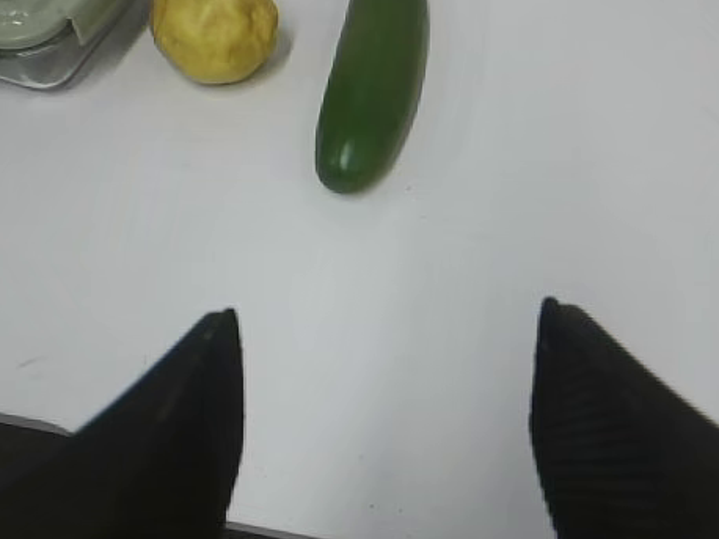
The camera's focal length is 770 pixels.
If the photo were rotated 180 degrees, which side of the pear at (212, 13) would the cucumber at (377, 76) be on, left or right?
left
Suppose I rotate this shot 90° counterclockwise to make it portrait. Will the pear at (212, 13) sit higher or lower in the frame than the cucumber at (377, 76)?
lower
